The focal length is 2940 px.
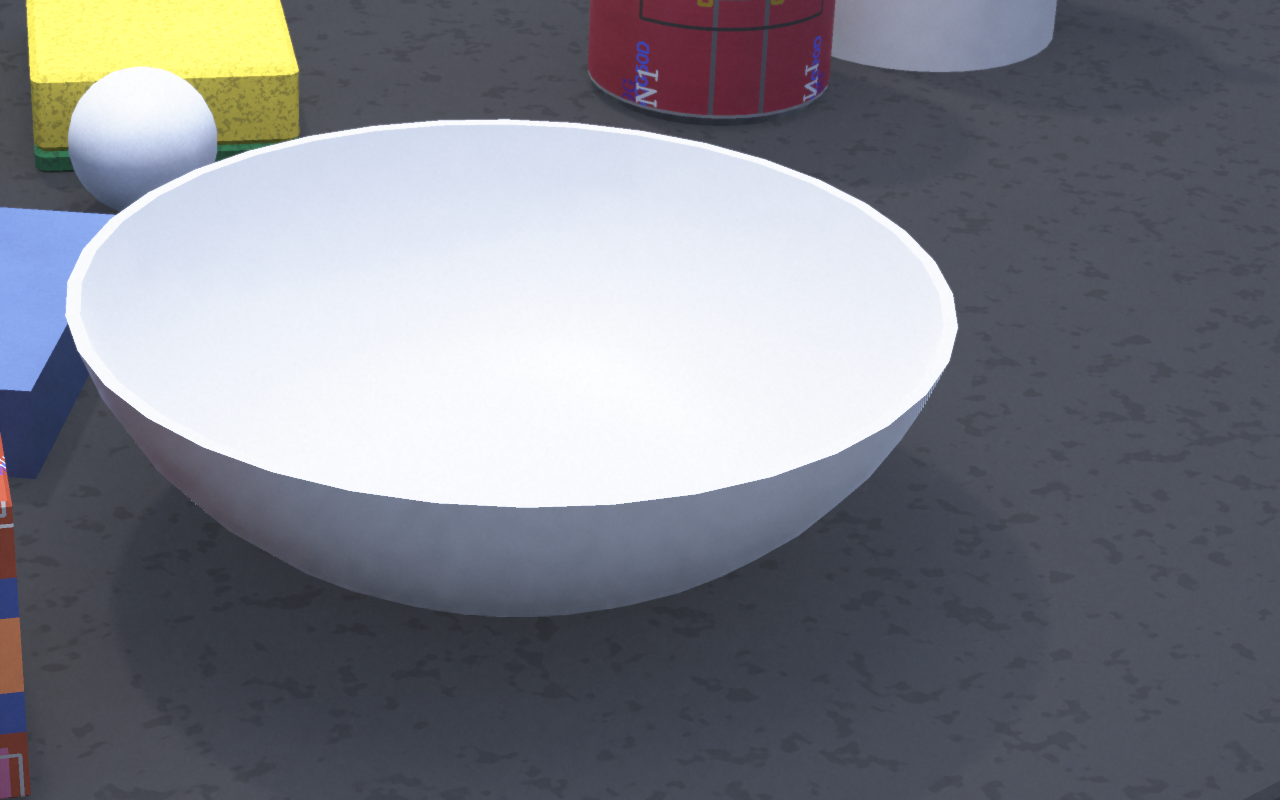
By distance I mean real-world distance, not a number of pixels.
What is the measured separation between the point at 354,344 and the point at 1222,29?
0.386 m

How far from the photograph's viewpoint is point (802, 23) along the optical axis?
864mm

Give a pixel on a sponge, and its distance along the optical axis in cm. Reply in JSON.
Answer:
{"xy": [177, 42], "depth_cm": 83.4}

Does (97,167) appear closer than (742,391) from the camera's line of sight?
No

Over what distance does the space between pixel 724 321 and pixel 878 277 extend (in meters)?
0.046

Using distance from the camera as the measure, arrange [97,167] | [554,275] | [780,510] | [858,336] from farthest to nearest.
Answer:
[97,167], [554,275], [858,336], [780,510]

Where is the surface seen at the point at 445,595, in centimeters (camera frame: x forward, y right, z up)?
(58.4, -3.9, -3.9)

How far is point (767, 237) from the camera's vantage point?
0.703 meters

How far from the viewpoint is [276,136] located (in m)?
0.828

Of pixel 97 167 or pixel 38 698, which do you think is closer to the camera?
pixel 38 698

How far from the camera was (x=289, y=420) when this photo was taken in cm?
67.9

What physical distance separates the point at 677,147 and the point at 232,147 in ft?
0.552

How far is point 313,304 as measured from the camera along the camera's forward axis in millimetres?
701

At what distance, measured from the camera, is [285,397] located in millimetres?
683

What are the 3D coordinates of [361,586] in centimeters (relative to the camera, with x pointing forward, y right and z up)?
(59.3, -5.6, -3.8)

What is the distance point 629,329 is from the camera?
0.711 meters

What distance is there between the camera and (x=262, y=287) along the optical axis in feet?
2.277

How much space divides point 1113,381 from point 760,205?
0.339ft
